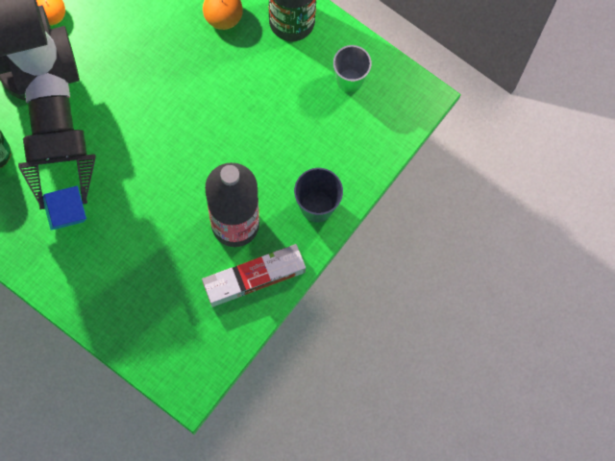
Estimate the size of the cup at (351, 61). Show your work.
True size ≈ 8.4 cm
Edges: (339, 88), (359, 47)
Size in pixels = sqrt((359 - 339)^2 + (88 - 47)^2) = 46 px
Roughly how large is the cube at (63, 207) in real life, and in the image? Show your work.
True size ≈ 6.3 cm
Edges: (46, 212), (82, 203)
Size in pixels = sqrt((82 - 46)^2 + (212 - 203)^2) = 37 px
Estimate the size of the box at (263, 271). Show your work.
True size ≈ 17.8 cm
Edges: (207, 292), (301, 258)
Size in pixels = sqrt((301 - 207)^2 + (292 - 258)^2) = 100 px
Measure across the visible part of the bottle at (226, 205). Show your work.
True size ≈ 8.5 cm
Edges: (207, 207), (258, 202)
Size in pixels = sqrt((258 - 207)^2 + (207 - 202)^2) = 51 px
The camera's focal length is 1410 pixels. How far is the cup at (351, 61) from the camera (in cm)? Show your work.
Distance = focal length * true size / size in pixels = 1410 * 8.4 / 46 = 257.5 cm
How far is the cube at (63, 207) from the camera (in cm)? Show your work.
Distance = focal length * true size / size in pixels = 1410 * 6.3 / 37 = 240.1 cm
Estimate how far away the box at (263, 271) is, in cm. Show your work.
Distance = focal length * true size / size in pixels = 1410 * 17.8 / 100 = 251.0 cm
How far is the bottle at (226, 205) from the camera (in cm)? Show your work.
Distance = focal length * true size / size in pixels = 1410 * 8.5 / 51 = 235.0 cm
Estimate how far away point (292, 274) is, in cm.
251.7
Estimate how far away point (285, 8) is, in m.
2.512
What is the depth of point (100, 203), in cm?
257.0
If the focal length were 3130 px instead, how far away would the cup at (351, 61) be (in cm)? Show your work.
Distance = focal length * true size / size in pixels = 3130 * 8.4 / 46 = 571.6 cm
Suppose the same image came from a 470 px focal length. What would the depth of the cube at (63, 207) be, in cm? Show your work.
Distance = focal length * true size / size in pixels = 470 * 6.3 / 37 = 80.0 cm
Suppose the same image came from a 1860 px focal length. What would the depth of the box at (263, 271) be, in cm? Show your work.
Distance = focal length * true size / size in pixels = 1860 * 17.8 / 100 = 331.1 cm
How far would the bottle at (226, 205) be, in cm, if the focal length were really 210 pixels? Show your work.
Distance = focal length * true size / size in pixels = 210 * 8.5 / 51 = 35.0 cm
